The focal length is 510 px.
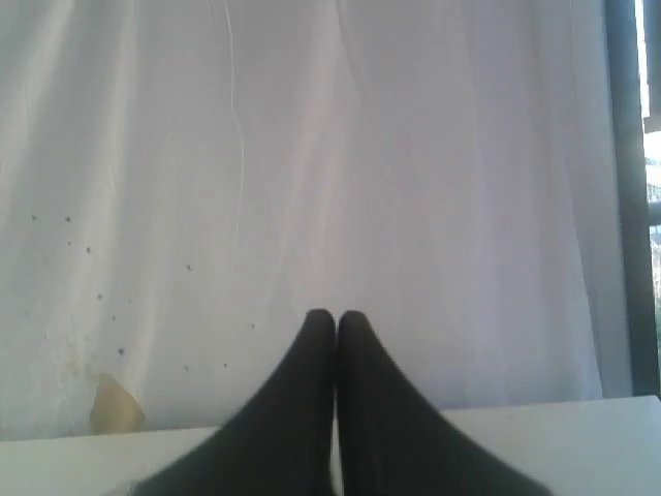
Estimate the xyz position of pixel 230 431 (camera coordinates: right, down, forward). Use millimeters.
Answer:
(-13, 28, 70)

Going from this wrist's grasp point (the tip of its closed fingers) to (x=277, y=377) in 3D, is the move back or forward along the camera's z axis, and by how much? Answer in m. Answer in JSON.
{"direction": "back", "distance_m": 0.034}

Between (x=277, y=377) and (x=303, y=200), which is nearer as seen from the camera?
(x=277, y=377)

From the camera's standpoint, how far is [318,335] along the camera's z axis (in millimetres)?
101

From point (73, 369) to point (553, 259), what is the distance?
833 millimetres

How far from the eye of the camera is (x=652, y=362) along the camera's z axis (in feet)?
3.120

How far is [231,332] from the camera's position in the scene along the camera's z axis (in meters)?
0.867

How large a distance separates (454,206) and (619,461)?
0.386 meters

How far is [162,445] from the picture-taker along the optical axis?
864 millimetres

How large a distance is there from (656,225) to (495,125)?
399mm

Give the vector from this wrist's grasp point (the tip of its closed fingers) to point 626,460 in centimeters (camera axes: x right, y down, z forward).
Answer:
(36.0, 25.4, 50.5)

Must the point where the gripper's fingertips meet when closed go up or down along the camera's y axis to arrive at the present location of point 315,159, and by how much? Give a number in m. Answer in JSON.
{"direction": "up", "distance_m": 0.135}

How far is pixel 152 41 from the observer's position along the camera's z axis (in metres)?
0.796

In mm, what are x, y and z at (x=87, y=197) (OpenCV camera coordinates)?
(-405, -45, 858)

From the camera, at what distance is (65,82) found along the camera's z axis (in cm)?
83.0

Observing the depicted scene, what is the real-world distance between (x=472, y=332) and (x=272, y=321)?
0.326 metres

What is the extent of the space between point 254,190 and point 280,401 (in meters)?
0.747

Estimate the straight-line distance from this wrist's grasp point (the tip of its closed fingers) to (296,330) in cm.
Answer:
74.6

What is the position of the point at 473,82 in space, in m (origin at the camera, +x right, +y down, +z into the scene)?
(0.209, -0.206, 0.741)

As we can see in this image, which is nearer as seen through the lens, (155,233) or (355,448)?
(355,448)

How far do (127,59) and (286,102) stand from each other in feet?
0.873

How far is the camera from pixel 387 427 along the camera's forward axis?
71 millimetres

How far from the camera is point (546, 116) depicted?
0.737 meters

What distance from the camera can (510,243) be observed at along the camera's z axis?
772 mm
